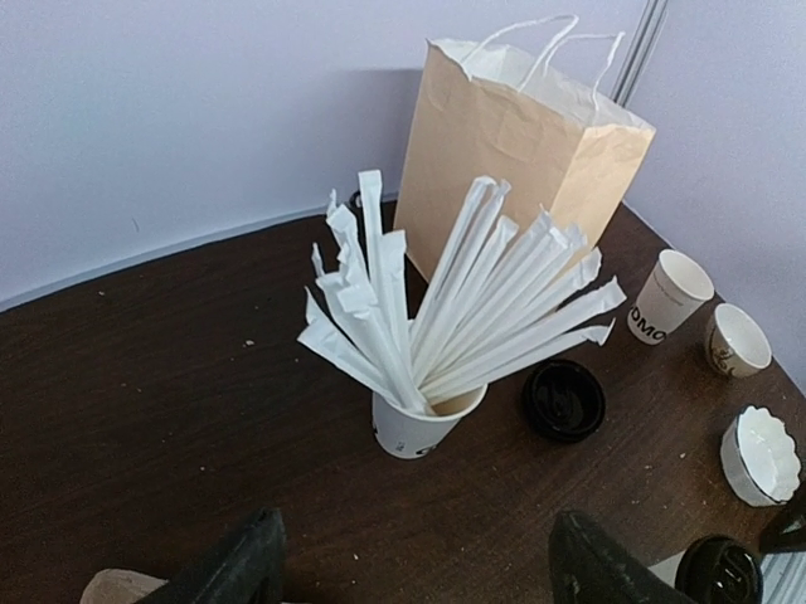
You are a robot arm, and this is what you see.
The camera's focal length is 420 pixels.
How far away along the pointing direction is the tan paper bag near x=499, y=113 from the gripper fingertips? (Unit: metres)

0.286

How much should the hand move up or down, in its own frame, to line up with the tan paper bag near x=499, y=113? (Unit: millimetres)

up 106

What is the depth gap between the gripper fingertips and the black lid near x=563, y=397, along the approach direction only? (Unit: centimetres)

28.5

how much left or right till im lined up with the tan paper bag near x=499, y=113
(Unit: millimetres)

right 64

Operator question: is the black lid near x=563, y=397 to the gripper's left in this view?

No

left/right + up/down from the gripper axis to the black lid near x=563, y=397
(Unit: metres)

right 0.152, down 0.165

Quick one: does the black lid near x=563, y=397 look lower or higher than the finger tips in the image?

Higher

